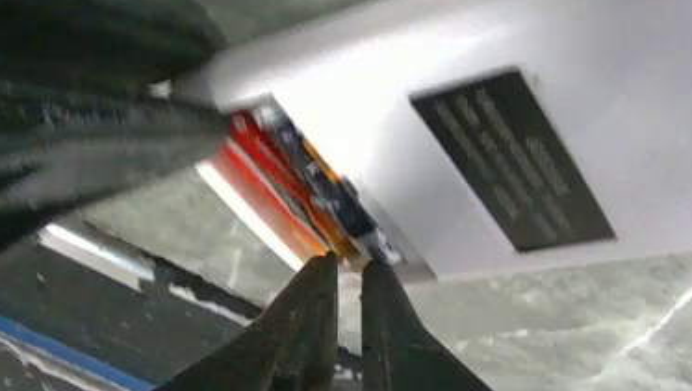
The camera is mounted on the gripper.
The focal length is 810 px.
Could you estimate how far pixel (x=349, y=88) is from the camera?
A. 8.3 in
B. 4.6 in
B
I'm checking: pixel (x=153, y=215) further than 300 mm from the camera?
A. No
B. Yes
A
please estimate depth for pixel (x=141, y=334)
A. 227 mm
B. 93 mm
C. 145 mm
A
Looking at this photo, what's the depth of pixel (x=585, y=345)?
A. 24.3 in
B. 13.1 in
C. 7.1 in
C
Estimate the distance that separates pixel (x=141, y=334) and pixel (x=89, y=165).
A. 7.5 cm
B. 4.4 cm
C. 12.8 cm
C
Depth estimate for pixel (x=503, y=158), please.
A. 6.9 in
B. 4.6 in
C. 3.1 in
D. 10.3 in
B
